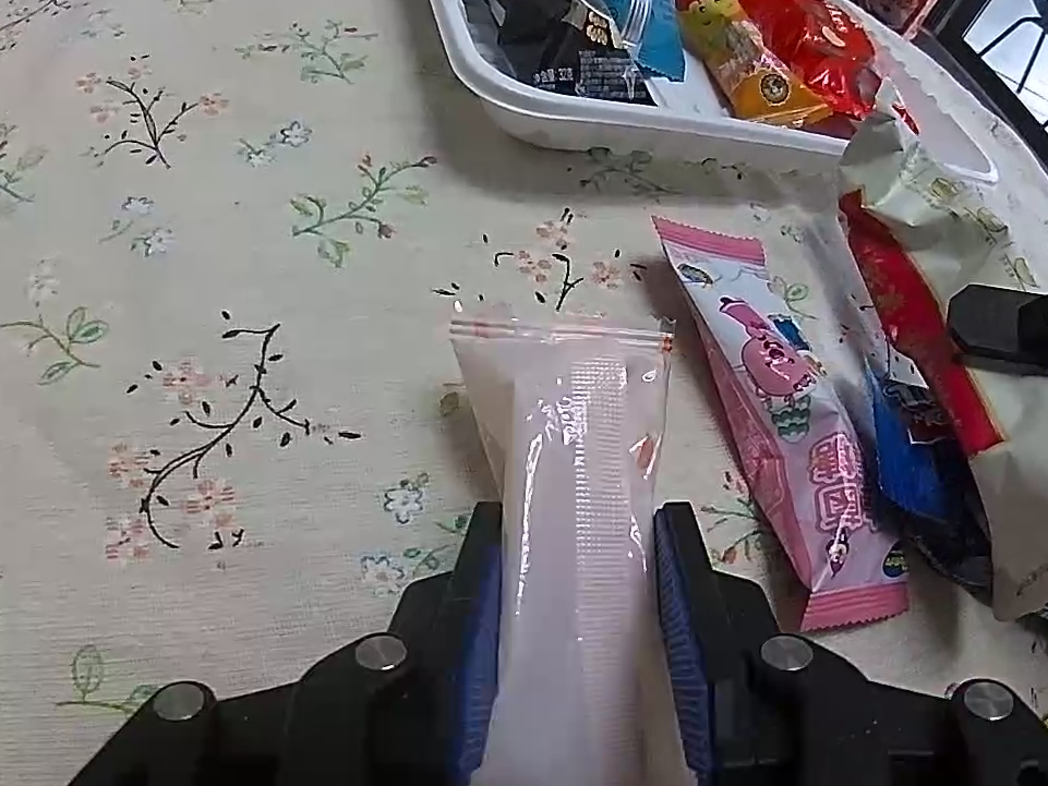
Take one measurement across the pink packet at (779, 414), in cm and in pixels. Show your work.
Physical span: about 2.9 cm
Edges: (731, 433), (837, 393)
Apparent span = sqrt((837 - 731)^2 + (433 - 393)^2) = 113 px
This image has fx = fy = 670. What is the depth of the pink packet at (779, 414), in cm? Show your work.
Depth = focal length * physical span / apparent span = 670 * 2.9 / 113 = 17.2 cm
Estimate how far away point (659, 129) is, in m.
0.192
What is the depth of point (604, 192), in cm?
20.8
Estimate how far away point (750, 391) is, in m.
0.164
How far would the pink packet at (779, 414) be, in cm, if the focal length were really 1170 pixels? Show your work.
Depth = focal length * physical span / apparent span = 1170 * 2.9 / 113 = 30.0 cm
